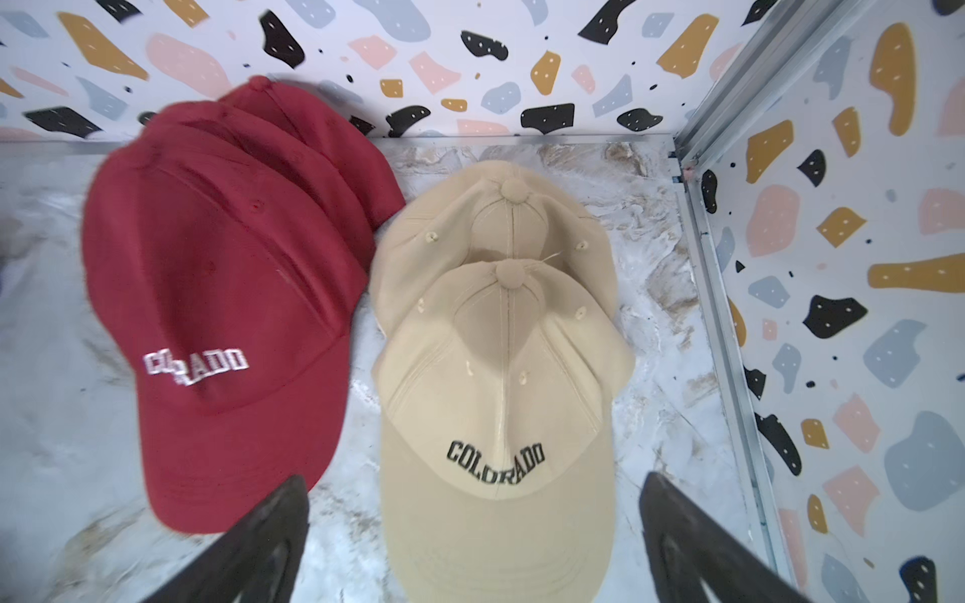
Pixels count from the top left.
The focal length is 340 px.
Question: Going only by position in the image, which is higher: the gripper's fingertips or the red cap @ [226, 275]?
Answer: The red cap @ [226, 275]

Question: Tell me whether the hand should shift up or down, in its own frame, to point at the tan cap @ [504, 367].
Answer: down

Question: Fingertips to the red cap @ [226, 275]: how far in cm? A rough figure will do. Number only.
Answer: 21

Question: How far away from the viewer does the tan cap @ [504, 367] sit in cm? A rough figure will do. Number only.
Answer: 19

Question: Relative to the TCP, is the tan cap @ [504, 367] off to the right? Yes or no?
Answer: Yes

